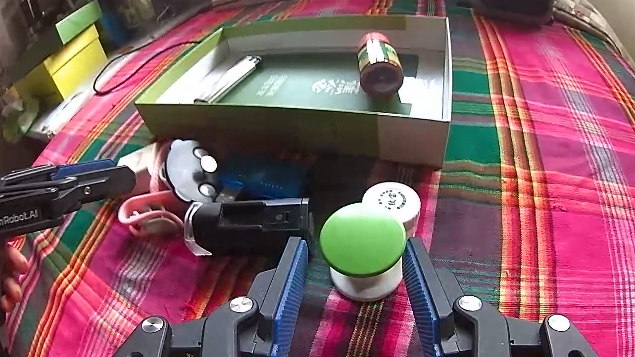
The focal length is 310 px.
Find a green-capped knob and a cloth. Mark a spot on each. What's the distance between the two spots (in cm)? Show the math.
Green-capped knob: at (363, 240), depth ≈ 11.5 cm
Cloth: at (569, 200), depth ≈ 14.6 cm
Difference in the image plane ≈ 12.4 cm
Depth difference = 14.6 − 11.5 = 3.1 cm
Straight-line distance = √(difference in the image plane² + depth difference²) = √(12.4² + 3.1²) = 12.8 cm
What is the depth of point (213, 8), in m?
0.524
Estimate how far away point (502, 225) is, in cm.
14.3
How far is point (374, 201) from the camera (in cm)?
14.1
